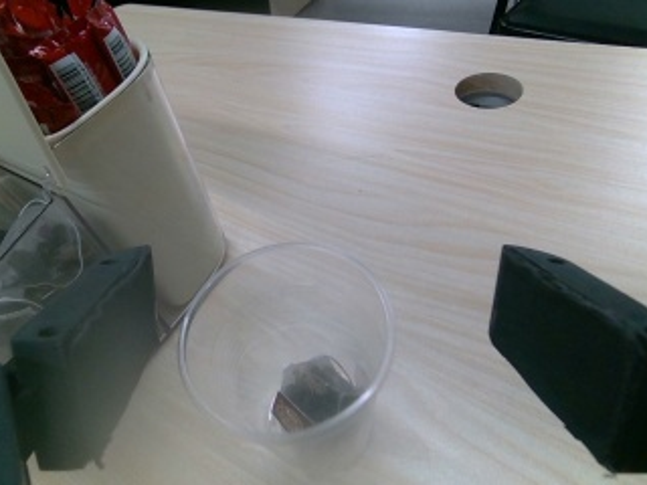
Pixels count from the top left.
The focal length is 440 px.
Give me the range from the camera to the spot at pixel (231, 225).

Roughly 0.304 meters.

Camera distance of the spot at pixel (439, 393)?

Roughly 0.218 meters.

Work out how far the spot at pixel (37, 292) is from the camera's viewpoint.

Roughly 0.174 meters.

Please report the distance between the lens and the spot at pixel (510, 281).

Roughly 0.089 meters.

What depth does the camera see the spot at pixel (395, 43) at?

Roughly 0.425 meters.

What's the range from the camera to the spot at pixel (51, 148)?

Roughly 0.152 meters.

